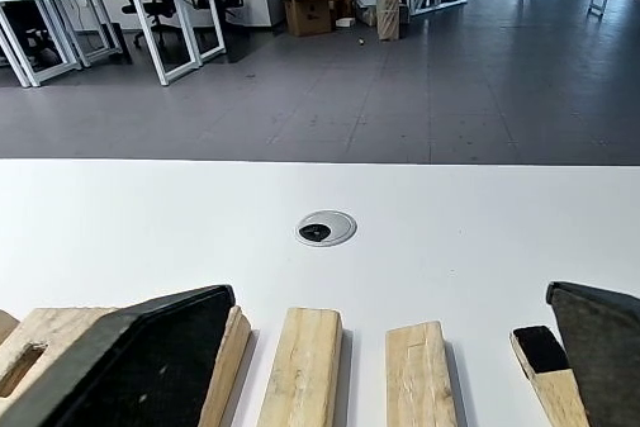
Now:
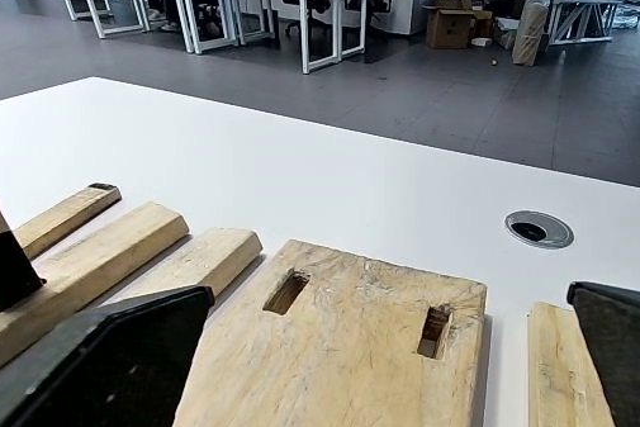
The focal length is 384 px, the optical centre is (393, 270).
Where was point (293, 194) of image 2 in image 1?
[70, 249]
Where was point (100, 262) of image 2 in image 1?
out of view
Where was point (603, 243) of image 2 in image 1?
[381, 229]
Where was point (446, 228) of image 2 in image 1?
[232, 249]
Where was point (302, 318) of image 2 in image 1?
hidden
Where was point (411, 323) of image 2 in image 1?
hidden
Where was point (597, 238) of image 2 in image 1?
[376, 225]
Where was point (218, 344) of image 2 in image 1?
out of view
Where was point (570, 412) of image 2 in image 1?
[283, 409]
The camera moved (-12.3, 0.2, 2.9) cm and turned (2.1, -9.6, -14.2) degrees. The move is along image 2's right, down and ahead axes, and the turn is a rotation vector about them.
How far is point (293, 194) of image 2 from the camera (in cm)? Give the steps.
Match in image 1: (70, 249)
Lens distortion: small
Corrected for the turn = (70, 249) rotated by (-2.1, 9.6, 14.2) degrees = (179, 202)
Parallax in x = 179 - 293 = -114 px
Pixels from centre = 179 - 393 = -214 px
Depth = (focal length * move right - pixels from centre * move ahead) / parallax = (384 * (-12.3) - (-214) * 2.9) / (-114) = (-4723.2 - (-620.6)) / (-114) = -4102.6 / (-114) = 36.0 cm
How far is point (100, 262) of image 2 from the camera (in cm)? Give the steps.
Match in image 1: out of view, so can't triangulate
Depth ~ 23.9 cm
